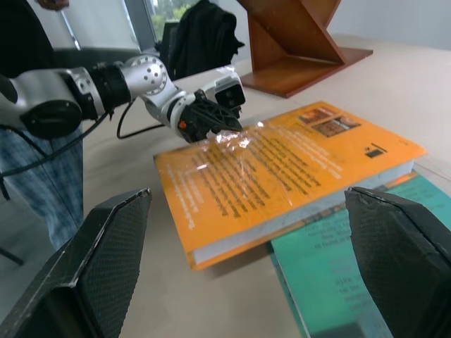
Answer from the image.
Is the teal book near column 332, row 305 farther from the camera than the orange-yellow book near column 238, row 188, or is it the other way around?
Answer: The orange-yellow book.
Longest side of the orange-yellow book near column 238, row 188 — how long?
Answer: 22.7 centimetres.
